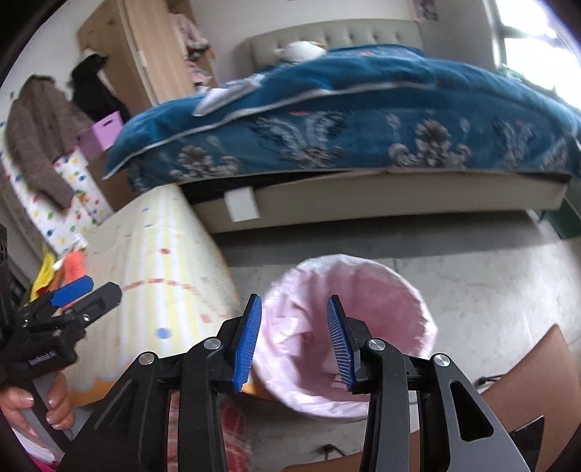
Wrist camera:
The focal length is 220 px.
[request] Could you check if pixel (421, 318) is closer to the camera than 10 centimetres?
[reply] no
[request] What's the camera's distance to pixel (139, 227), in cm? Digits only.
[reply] 34.4
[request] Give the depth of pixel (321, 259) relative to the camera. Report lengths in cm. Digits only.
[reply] 39.0
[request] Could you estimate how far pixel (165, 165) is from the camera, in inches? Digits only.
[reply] 21.1
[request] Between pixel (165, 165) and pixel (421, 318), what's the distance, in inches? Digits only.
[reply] 27.4
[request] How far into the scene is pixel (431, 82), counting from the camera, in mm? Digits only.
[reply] 302
